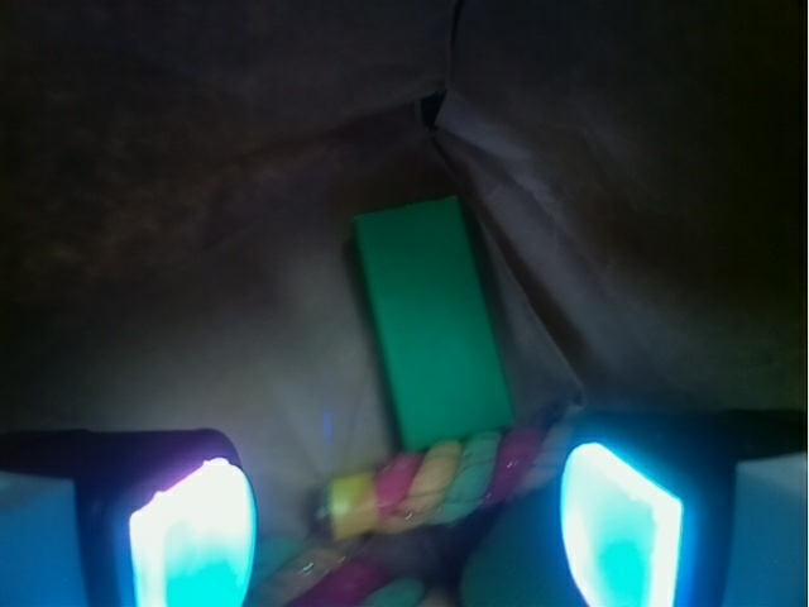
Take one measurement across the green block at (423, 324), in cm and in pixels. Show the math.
True size: about 3.0 cm
Endpoints: (377, 335), (487, 310)
Apparent size = sqrt((487 - 377)^2 + (335 - 310)^2) = 113 px
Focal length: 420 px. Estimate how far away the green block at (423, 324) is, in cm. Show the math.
Distance from the camera = focal length * true size / apparent size = 420 * 3.0 / 113 = 11.2 cm
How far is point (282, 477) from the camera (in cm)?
10.9
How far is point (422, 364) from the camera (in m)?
0.107
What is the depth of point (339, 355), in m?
0.119
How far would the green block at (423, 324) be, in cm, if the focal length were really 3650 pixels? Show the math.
Distance from the camera = focal length * true size / apparent size = 3650 * 3.0 / 113 = 96.9 cm
